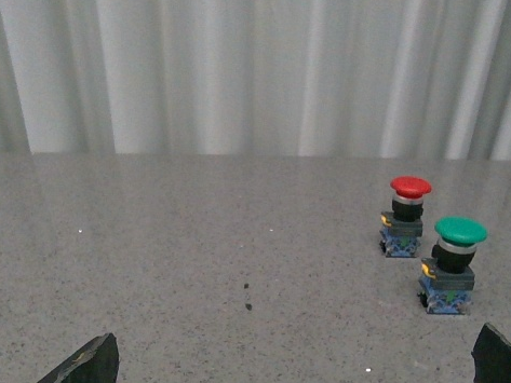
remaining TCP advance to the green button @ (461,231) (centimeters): 21.2
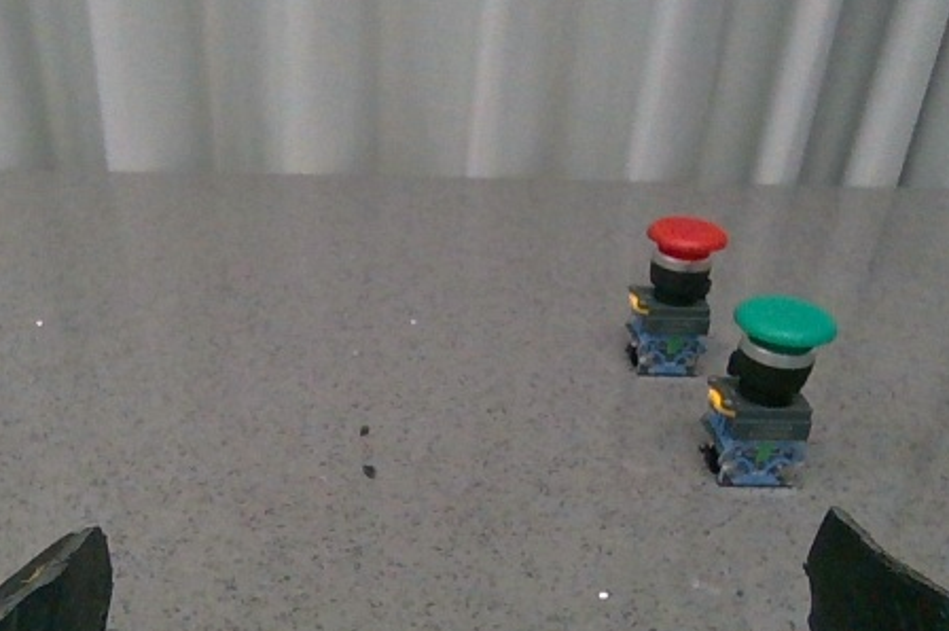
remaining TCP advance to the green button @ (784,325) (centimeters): 21.3
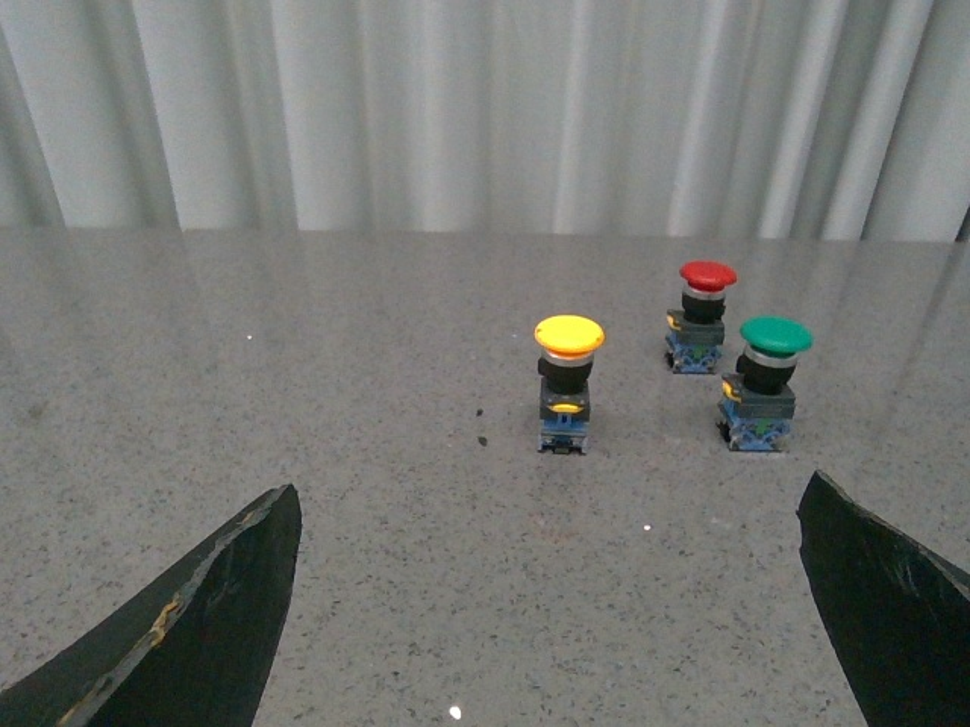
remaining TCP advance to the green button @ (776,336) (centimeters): 21.9
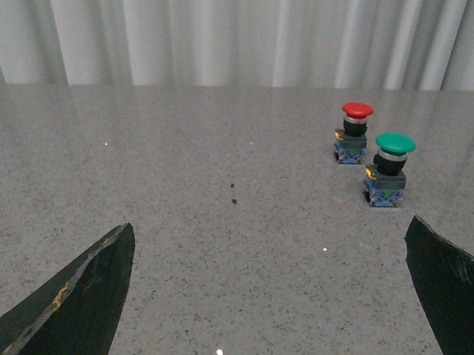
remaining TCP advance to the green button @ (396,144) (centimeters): 21.2
